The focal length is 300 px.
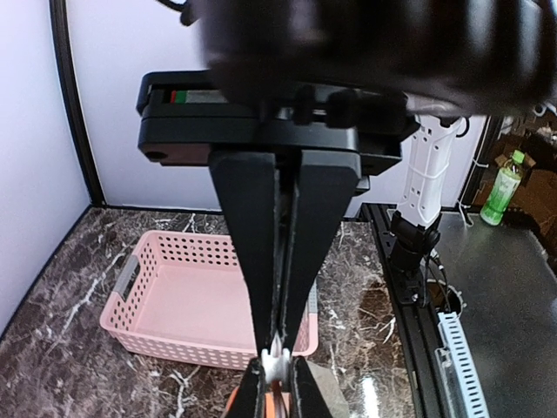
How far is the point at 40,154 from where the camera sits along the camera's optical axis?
1.697 ft

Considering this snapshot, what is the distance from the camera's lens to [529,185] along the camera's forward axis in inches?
25.93

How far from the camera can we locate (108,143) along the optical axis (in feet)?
2.196

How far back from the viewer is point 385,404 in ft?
1.115

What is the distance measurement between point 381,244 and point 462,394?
35.0 cm

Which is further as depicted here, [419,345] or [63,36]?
[63,36]

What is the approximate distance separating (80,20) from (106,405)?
0.761m

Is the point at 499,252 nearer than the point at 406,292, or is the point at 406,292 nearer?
the point at 406,292

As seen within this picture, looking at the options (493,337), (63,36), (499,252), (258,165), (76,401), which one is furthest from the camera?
(499,252)

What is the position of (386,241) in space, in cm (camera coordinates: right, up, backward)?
(25.1, -6.8, -61.5)

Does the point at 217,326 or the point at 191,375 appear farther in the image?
the point at 217,326

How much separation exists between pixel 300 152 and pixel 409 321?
478mm

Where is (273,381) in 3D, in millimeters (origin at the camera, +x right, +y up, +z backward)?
(1, -57, -88)

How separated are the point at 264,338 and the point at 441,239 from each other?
665 mm

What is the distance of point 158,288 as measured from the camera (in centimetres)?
49.9

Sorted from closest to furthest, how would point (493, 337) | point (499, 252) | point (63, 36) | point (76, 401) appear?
point (76, 401)
point (493, 337)
point (63, 36)
point (499, 252)

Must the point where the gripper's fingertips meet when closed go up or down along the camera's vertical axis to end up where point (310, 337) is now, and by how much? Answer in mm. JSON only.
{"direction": "down", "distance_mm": 105}

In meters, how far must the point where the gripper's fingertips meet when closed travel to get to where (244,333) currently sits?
0.374

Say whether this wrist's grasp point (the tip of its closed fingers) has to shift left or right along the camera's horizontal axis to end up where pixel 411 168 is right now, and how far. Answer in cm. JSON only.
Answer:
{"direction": "right", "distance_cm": 19.7}

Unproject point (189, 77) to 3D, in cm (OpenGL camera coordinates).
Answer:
(-2.6, 4.3, -8.7)

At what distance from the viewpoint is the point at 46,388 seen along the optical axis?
313mm

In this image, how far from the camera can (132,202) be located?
0.769 m

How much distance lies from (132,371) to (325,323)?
314 millimetres

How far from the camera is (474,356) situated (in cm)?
38.1

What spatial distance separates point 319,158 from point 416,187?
0.368 meters

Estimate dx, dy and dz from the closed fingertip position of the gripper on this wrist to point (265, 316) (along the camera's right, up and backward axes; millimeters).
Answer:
(-5, 19, -3)

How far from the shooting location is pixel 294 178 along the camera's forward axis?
91 mm
